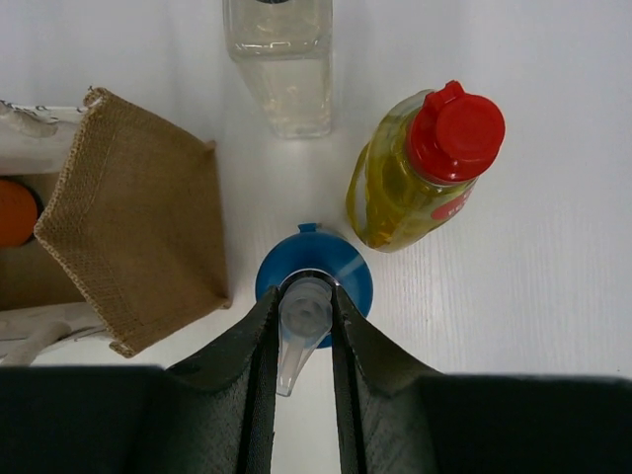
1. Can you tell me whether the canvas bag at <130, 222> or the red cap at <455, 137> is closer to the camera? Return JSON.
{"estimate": "red cap"}
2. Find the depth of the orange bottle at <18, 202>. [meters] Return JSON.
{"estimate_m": 0.304}
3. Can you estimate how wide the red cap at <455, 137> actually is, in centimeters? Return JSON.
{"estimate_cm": 2.8}
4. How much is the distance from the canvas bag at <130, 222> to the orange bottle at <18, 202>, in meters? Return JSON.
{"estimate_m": 0.154}
